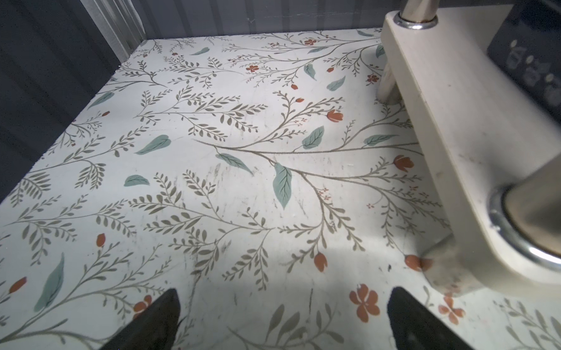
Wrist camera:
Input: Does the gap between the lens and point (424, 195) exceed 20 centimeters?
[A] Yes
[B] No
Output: B
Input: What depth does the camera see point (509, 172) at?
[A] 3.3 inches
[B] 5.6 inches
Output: A
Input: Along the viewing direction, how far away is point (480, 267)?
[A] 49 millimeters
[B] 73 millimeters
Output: B
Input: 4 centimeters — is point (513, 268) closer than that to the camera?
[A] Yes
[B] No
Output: B
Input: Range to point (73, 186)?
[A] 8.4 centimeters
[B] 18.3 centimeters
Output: B
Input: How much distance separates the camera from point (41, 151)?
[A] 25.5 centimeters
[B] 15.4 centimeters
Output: A
